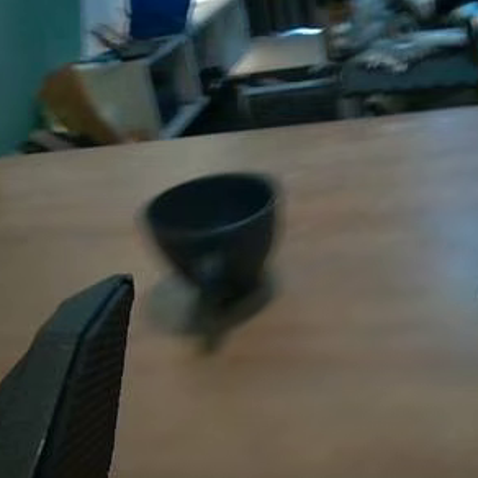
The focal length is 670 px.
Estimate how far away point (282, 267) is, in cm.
45.7
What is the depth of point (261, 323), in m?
0.403
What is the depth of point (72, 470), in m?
0.075
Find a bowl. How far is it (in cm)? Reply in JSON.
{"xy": [216, 252], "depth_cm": 39.1}
